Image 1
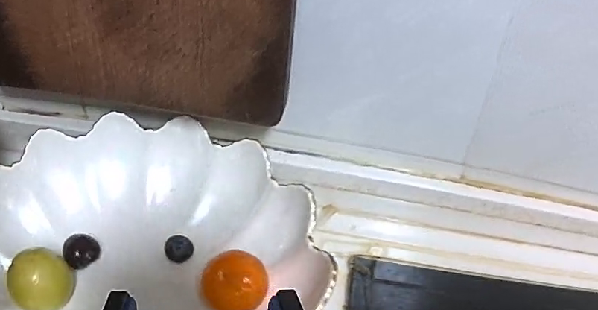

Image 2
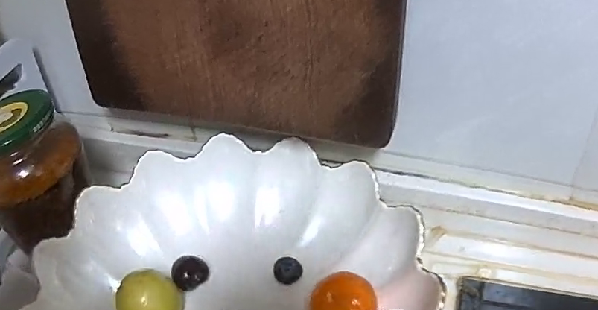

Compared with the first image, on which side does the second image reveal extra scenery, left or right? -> Left
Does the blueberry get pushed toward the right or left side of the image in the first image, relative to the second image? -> Left
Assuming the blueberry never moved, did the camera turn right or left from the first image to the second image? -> Left
